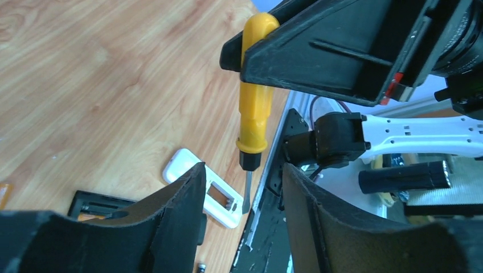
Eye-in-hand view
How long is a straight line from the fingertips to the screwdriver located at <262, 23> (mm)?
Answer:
80 mm
